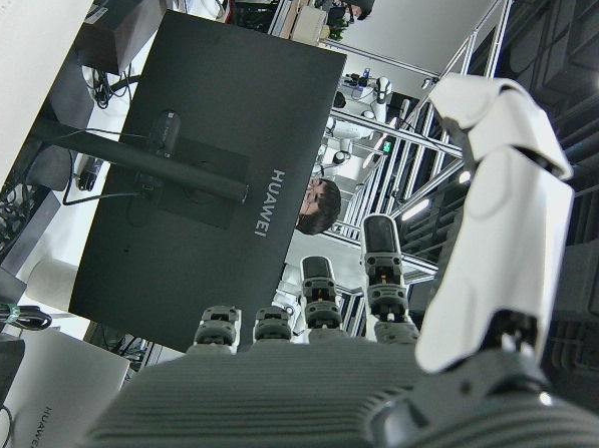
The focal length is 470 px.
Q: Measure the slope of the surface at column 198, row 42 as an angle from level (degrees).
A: 85 deg
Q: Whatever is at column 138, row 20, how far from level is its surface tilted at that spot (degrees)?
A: 2 deg
